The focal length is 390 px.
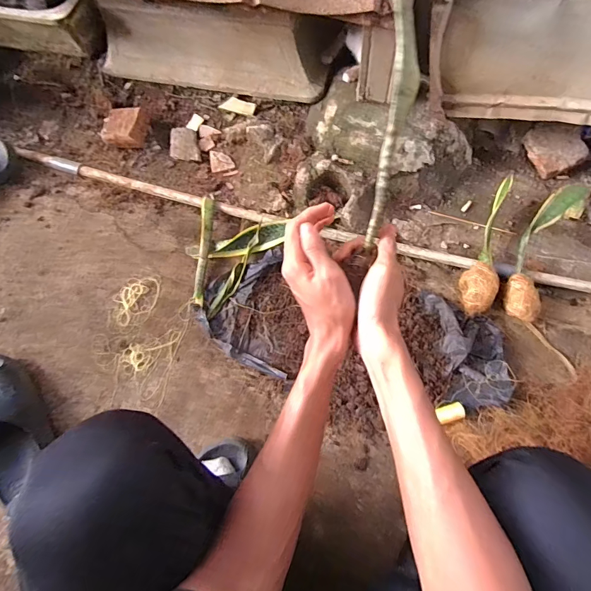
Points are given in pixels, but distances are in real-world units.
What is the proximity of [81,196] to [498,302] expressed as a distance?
932 mm

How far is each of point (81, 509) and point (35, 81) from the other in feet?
3.515

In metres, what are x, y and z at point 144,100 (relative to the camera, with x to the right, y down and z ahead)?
(-0.357, -0.471, 0.916)

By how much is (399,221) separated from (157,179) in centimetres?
54.9

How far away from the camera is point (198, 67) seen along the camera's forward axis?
0.888 m

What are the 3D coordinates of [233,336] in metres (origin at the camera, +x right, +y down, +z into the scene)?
(-0.115, 0.074, 0.764)

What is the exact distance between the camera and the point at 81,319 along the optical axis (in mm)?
813

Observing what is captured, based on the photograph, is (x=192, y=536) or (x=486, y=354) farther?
(x=486, y=354)

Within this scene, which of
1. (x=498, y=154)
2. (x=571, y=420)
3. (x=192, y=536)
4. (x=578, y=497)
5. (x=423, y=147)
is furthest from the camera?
(x=498, y=154)

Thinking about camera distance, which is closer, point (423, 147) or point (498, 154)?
point (423, 147)

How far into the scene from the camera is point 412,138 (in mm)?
743

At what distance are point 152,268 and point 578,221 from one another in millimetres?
932

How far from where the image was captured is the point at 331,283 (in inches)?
13.79

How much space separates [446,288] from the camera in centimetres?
76.3

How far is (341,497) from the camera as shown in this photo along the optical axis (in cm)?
67.7

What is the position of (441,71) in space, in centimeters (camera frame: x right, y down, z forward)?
(28.0, -43.0, 67.7)

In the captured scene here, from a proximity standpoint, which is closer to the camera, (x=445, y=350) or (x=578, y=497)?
(x=578, y=497)

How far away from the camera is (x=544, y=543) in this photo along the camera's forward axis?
296 millimetres

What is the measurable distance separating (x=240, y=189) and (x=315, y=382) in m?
0.577

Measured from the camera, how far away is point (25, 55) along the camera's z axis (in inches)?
37.58

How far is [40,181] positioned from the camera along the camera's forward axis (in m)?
0.911

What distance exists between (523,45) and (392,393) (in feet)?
2.153

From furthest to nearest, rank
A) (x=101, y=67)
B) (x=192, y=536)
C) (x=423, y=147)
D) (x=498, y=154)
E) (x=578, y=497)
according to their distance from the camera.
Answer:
(x=101, y=67), (x=498, y=154), (x=423, y=147), (x=192, y=536), (x=578, y=497)
